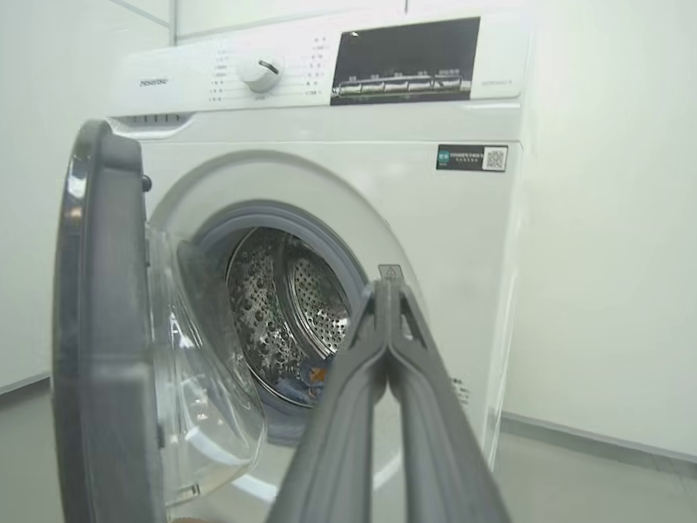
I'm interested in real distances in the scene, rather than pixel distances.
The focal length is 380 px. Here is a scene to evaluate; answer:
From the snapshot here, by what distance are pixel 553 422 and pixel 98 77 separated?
4.911ft

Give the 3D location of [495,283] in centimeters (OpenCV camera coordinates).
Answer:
(12.9, 1.9, 32.5)

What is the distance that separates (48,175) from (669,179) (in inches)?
56.63

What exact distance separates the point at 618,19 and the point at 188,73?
2.728 ft

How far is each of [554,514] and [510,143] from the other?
2.675 ft

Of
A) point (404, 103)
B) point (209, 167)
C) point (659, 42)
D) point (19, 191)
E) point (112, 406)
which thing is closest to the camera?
point (112, 406)

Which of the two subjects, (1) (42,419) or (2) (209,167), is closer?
(2) (209,167)

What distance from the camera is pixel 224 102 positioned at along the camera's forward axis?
413mm

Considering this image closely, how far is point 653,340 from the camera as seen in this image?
79.8 centimetres

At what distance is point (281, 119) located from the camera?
1.267 ft

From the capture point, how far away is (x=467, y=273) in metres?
0.335

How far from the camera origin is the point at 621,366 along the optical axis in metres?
0.839

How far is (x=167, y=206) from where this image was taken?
48.9 centimetres

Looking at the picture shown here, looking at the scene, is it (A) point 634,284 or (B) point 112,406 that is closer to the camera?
(B) point 112,406

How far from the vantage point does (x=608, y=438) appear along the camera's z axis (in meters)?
0.888

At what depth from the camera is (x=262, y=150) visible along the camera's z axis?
40.2 cm

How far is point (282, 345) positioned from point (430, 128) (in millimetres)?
498

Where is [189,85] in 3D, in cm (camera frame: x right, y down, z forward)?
(-18.1, -20.1, 43.6)

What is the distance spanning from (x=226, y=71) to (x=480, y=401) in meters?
0.431

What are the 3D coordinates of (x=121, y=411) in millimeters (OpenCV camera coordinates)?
(-101, 67, 174)

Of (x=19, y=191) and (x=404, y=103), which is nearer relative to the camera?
(x=404, y=103)

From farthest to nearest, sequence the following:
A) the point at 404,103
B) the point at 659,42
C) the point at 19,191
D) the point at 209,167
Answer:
the point at 19,191, the point at 659,42, the point at 209,167, the point at 404,103

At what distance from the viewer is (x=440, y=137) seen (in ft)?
1.047
